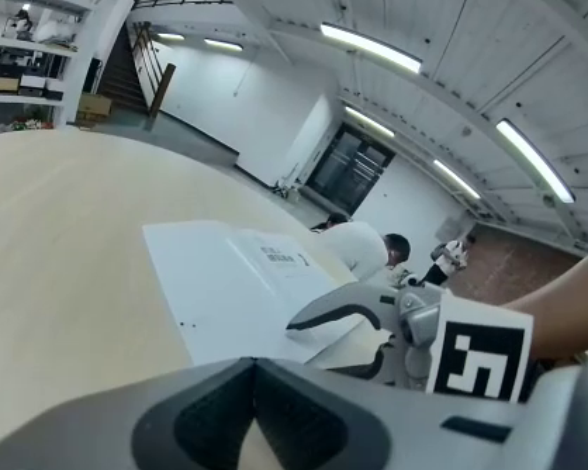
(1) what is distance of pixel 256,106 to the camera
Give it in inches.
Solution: about 175.8 in
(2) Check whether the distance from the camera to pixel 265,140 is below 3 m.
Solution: no
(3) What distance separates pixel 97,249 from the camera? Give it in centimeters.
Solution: about 17.7 cm
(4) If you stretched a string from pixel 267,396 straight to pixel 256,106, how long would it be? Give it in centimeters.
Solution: about 539.1 cm
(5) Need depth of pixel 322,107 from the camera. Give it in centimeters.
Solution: about 443.8 cm
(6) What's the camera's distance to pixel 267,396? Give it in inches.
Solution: about 3.4 in
